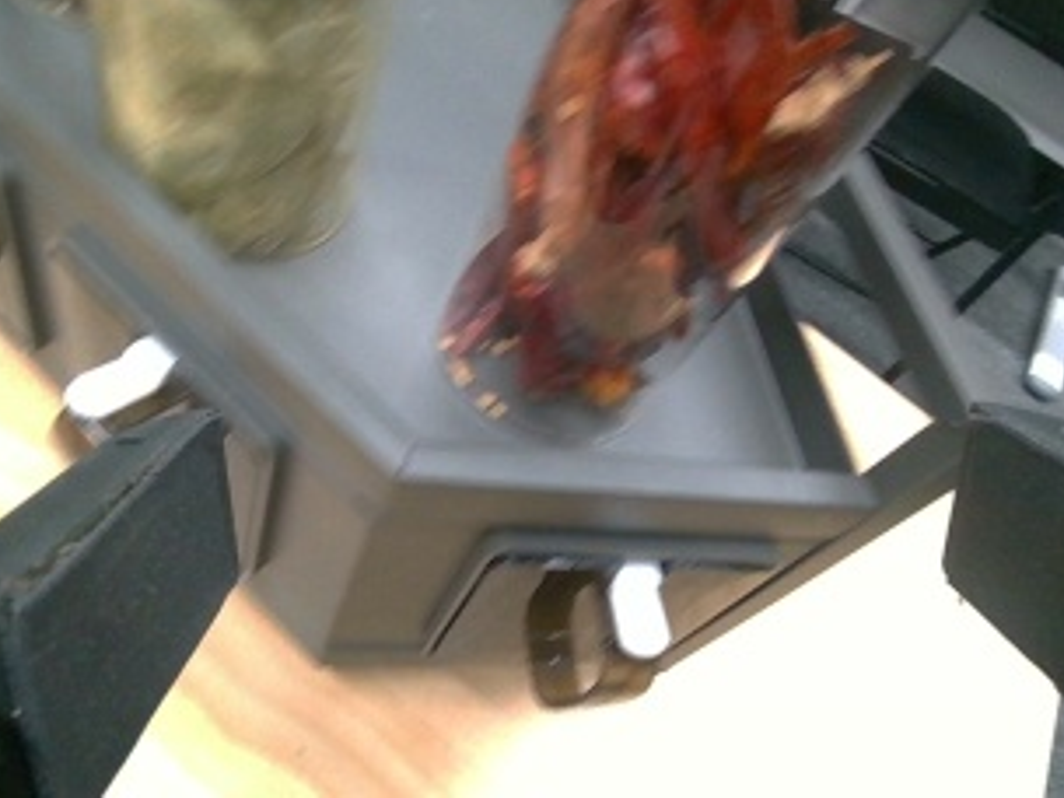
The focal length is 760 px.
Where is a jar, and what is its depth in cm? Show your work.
Pixel: (236, 47)
Edges: (106, 106), (362, 106)
Span in pixels = 362 - 106 = 256 px
Physical span ≈ 6.0 cm
Depth = focal length × physical span / span in pixels = 760 × 6.0 / 256 = 17.8 cm
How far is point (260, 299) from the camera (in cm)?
17.1
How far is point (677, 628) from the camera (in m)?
0.246
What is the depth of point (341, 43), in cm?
17.7
